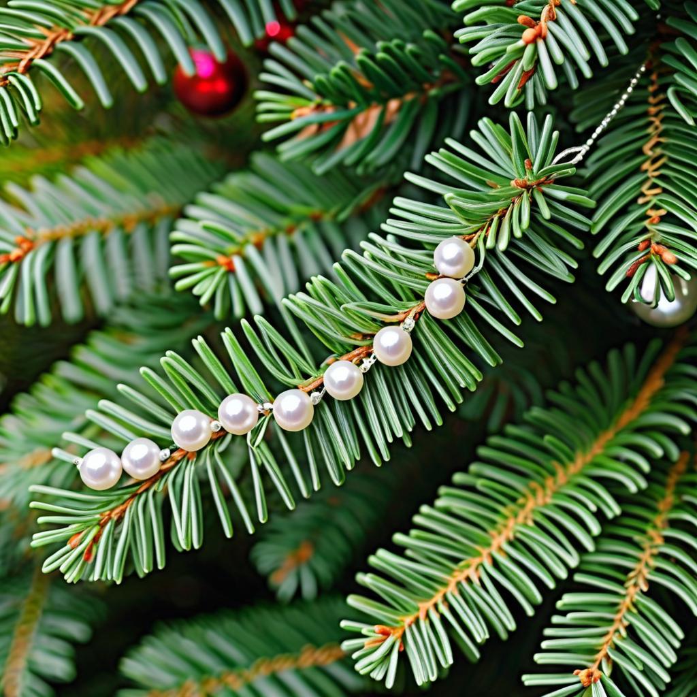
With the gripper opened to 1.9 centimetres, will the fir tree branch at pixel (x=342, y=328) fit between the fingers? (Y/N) N.
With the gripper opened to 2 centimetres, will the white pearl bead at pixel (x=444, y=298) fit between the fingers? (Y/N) Y.
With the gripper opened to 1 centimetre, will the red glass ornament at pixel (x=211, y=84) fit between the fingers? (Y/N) N.
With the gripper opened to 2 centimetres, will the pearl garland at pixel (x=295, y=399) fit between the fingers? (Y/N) Y.
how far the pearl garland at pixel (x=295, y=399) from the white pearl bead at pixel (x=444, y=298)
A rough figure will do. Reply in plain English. distance from the pearl garland at pixel (x=295, y=399) to the white pearl bead at pixel (x=444, y=298) is roughly 0.04 metres
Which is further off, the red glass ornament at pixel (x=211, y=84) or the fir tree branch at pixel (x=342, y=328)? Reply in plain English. Between the fir tree branch at pixel (x=342, y=328) and the red glass ornament at pixel (x=211, y=84), the one that lies farther from the camera is the red glass ornament.
